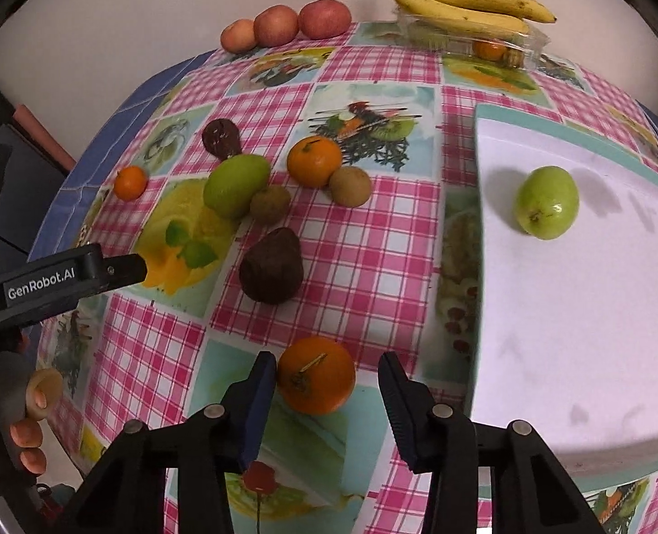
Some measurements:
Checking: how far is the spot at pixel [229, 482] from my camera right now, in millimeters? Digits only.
114
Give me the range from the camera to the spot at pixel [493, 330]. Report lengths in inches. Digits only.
4.8
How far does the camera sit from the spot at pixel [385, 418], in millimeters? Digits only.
119
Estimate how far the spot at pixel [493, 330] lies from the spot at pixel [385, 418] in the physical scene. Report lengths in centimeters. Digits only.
7.1
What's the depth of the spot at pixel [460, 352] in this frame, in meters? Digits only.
0.125
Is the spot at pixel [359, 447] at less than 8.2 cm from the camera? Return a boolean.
false
